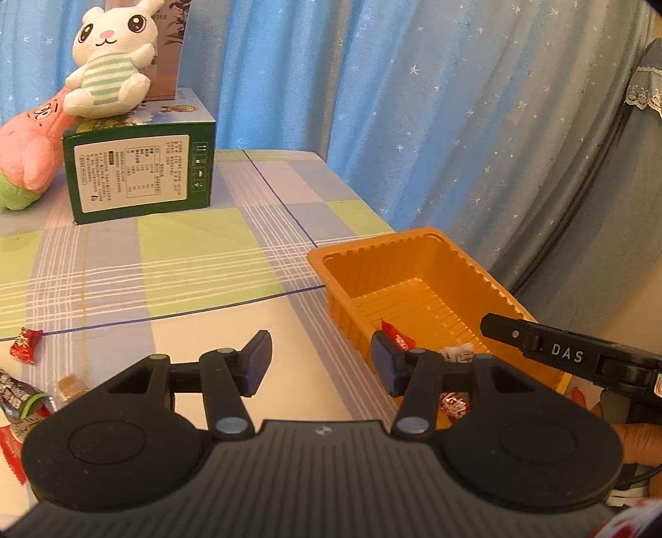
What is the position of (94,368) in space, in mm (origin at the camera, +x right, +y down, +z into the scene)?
(-199, 93, 206)

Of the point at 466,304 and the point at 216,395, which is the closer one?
the point at 216,395

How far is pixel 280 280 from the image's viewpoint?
0.350m

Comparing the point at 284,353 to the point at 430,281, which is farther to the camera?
the point at 430,281

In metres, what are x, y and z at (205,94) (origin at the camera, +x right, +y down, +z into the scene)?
(-0.238, -0.338, 0.531)

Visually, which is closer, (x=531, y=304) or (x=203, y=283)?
(x=203, y=283)

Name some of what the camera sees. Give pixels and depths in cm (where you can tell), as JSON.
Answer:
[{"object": "green band", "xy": [28, 405]}, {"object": "starred blue curtain", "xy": [372, 104], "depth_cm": 71.5}]

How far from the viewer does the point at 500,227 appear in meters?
0.956

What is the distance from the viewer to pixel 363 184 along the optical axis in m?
0.858

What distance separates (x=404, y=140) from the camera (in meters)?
0.739

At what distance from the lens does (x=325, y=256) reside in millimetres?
302

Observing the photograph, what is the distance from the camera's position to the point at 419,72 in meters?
0.631

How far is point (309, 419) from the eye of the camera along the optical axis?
237mm

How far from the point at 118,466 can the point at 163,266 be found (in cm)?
31.2

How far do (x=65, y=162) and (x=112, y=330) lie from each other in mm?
218

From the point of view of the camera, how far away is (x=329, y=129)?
0.652 meters

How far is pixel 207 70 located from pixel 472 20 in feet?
2.118

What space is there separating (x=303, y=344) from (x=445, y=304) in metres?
0.208
